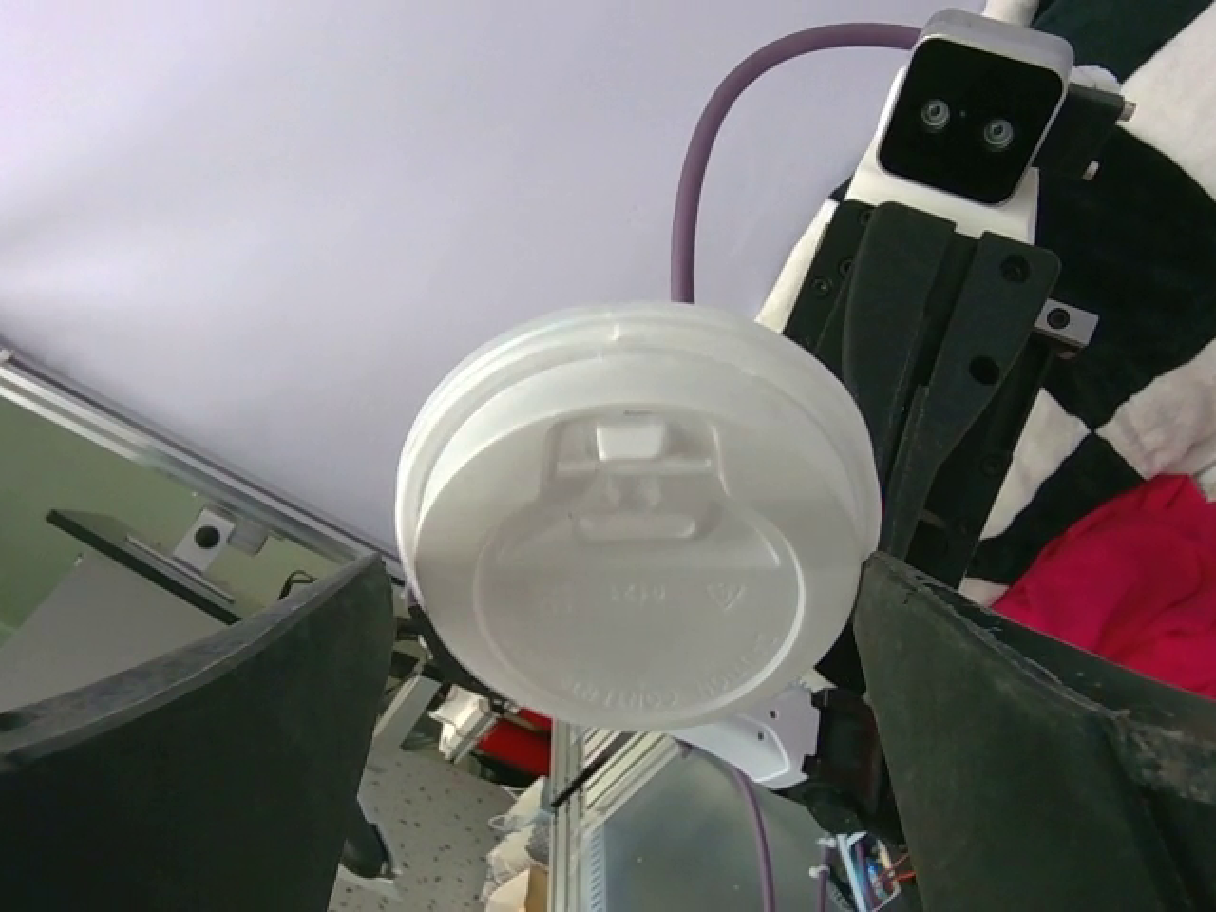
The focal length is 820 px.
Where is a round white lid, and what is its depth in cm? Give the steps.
Position in the image: (639, 504)
Endpoints: (398, 516), (878, 516)
Apparent span = 878 - 398 = 480 px
Actual span ≈ 8.3 cm
Distance = focal length × actual span / apparent span = 820 × 8.3 / 480 = 14.2 cm
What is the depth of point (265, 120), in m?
0.67
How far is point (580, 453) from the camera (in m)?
0.13
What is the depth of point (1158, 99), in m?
0.52
